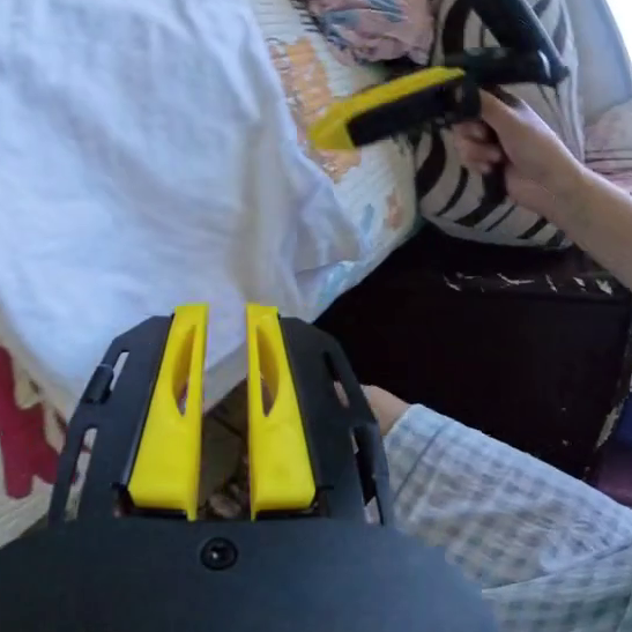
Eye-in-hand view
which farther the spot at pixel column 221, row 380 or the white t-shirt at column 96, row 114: spot at pixel column 221, row 380
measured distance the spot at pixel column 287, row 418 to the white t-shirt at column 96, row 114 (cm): 22.5
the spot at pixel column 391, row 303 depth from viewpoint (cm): 67.8
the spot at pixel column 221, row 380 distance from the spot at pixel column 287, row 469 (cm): 22.8
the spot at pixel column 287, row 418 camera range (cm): 7.9
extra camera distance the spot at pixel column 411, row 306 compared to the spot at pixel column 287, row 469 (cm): 58.9
